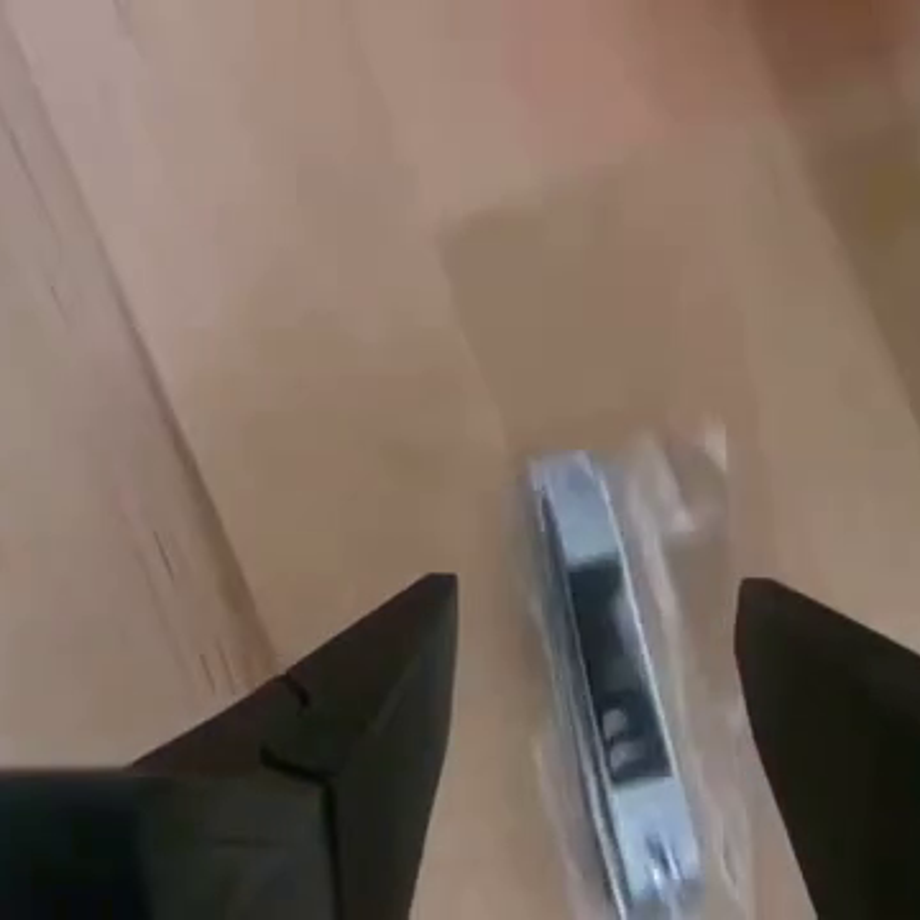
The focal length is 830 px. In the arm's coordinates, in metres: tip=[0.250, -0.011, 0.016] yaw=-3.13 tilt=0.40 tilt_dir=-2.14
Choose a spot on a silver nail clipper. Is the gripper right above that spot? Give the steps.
Silver nail clipper: at (640, 816)
Where the gripper would land: (564, 577)
Gap right in the image: about 0.012 m
Gap up in the image: about -0.039 m
Image right, in the arm's axes = (cos(yaw), sin(yaw)) = (cos(-3.13), sin(-3.13)) = (-1.000, -0.012)
Image up, in the arm's axes = (-sin(yaw), cos(yaw)) = (0.012, -1.000)
Move = gap right * image right + gap up * image up = 0.012 * (-1.000, -0.012) + (-0.039) * (0.012, -1.000) = (-0.012, 0.039) m
Target = tip + move = (0.250, -0.011) + (-0.012, 0.039) = (0.238, 0.028) m
Length of the move = sqrt((-0.012)^2 + 0.039^2) = 0.041 m
Lined up (within 0.02 m)? 0.041 >= 0.02, so no
